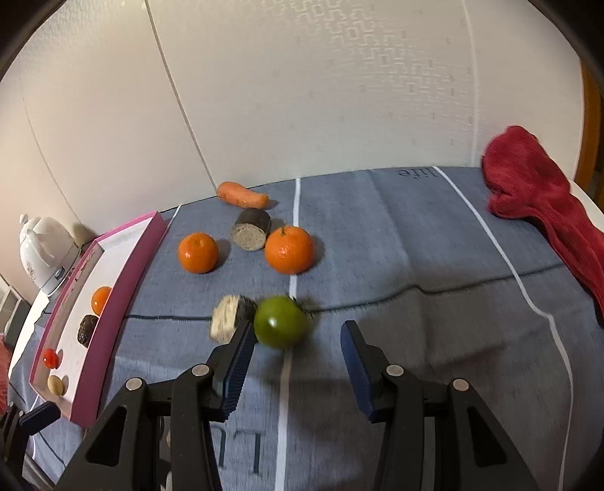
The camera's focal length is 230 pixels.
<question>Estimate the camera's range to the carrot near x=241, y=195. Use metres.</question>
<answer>0.271 m.</answer>
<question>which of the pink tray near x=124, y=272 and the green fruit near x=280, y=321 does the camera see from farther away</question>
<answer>The pink tray.</answer>
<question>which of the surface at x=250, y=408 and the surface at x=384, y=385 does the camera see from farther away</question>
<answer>The surface at x=250, y=408.</answer>
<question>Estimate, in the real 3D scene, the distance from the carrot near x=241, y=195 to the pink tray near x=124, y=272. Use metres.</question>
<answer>0.170 m.</answer>
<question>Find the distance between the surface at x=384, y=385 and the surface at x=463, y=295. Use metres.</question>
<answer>0.112 m.</answer>
